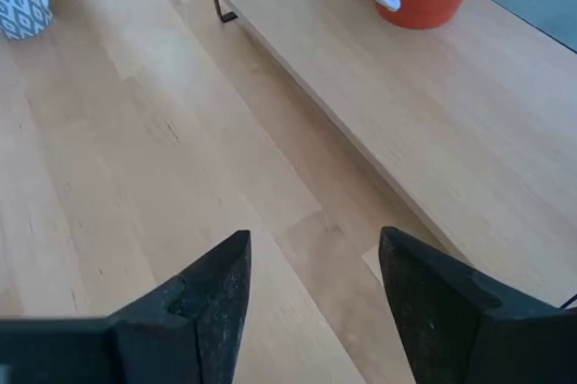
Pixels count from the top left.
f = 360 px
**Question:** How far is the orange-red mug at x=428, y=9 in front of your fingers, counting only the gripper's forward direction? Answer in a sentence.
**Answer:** Along the tool axis, the orange-red mug at x=428, y=9 sits beyond the tool tip by 9.4 in.

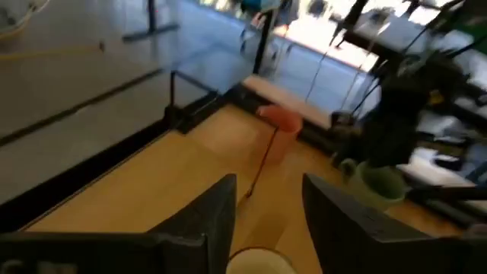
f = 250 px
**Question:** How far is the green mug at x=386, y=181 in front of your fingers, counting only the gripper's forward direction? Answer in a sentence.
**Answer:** Along the tool axis, the green mug at x=386, y=181 sits beyond the tool tip by 12.2 in.

